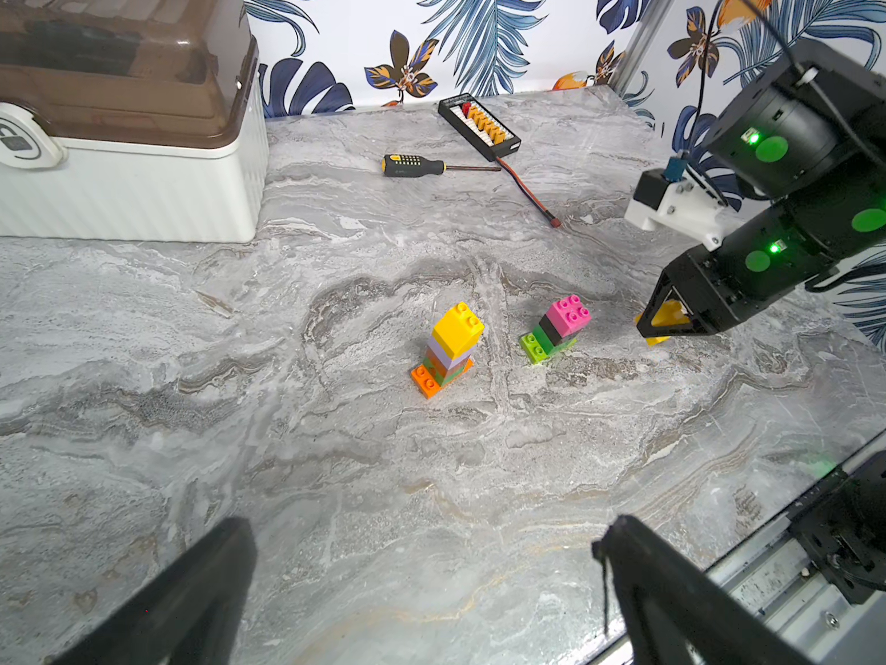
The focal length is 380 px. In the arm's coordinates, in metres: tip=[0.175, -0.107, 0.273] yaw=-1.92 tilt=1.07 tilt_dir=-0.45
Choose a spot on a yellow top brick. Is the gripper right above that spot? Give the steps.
Yellow top brick: pixel (457, 332)
Where the gripper would land: (376, 579)
Offset right in the picture ≈ 0.054 m
Offset up in the picture ≈ 0.171 m
Picture right, in the arm's axes = (cos(yaw), sin(yaw)) = (cos(-1.92), sin(-1.92)) = (-0.342, -0.940)
Picture up, in the arm's axes = (-sin(yaw), cos(yaw)) = (0.940, -0.342)
Move = offset right × picture right + offset up × picture up = 0.054 × (-0.342, -0.940) + 0.171 × (0.940, -0.342) = (0.142, -0.109) m
Target = tip + move = (0.175, -0.107) + (0.142, -0.109) = (0.317, -0.216) m
Distance to move = √(0.142² + (-0.109)²) = 0.179 m
Lined up (within 0.02 m)? 0.179 ≥ 0.02, so no
